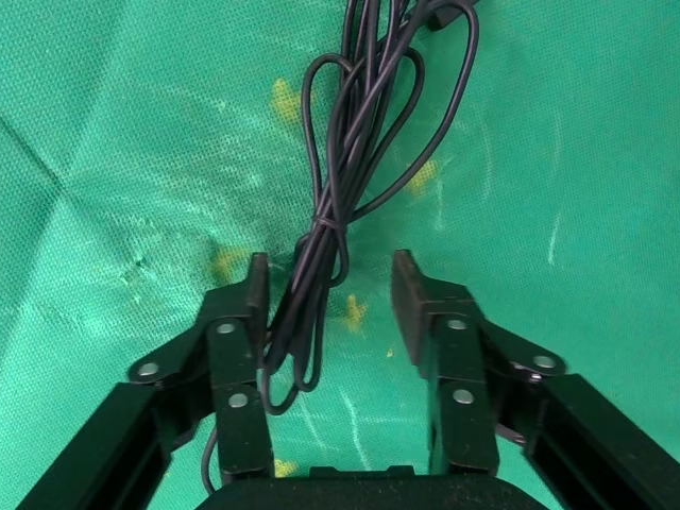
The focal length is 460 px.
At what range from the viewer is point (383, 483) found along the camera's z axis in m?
0.072

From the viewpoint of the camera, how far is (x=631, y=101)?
0.647 ft

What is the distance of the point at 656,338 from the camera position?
0.794ft

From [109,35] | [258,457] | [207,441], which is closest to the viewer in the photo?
[258,457]

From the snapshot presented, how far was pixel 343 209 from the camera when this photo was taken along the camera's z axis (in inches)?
6.09

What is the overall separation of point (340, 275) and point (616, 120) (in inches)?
5.15

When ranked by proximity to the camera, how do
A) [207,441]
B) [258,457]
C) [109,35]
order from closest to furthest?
[258,457] < [109,35] < [207,441]

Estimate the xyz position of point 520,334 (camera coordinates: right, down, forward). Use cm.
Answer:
(8.2, 3.6, 21.7)

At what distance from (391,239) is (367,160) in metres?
0.039

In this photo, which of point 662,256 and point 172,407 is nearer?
point 172,407

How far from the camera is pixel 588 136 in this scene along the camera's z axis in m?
0.196

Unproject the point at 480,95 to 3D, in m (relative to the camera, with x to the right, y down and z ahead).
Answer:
(0.052, -0.060, 0.178)

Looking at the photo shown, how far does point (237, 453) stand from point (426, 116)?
5.36 inches

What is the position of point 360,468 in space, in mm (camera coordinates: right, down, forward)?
(9, 100, 216)

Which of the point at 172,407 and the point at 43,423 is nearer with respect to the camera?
the point at 172,407

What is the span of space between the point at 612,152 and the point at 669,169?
0.107 ft

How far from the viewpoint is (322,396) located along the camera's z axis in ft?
0.651

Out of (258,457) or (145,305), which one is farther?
(145,305)

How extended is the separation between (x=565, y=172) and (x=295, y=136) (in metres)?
0.115

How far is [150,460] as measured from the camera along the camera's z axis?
0.311ft

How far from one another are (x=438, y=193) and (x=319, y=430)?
0.114m

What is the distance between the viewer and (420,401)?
0.702ft

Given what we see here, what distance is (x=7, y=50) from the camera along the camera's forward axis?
13.0 cm
